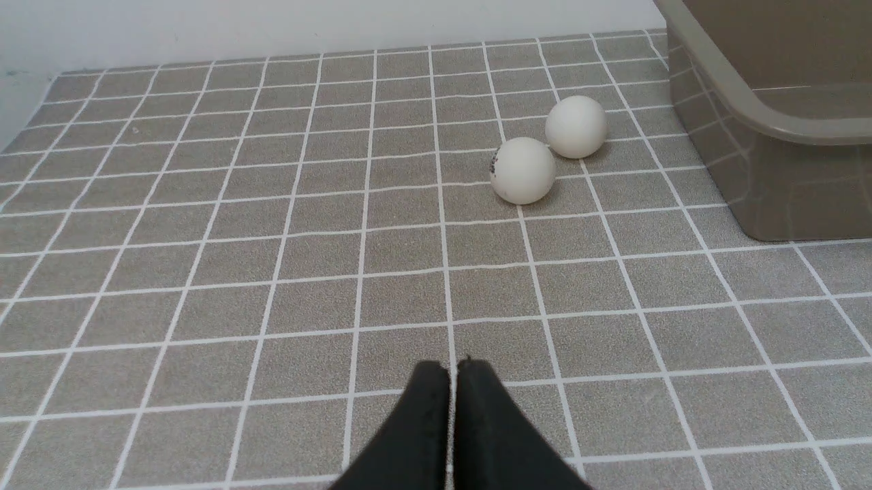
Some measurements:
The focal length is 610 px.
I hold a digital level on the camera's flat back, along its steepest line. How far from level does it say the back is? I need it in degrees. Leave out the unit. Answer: 48
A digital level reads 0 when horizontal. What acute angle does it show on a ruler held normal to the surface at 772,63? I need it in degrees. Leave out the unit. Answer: 13
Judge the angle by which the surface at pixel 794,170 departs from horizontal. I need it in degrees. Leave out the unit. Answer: 76
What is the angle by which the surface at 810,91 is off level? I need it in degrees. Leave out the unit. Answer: 2
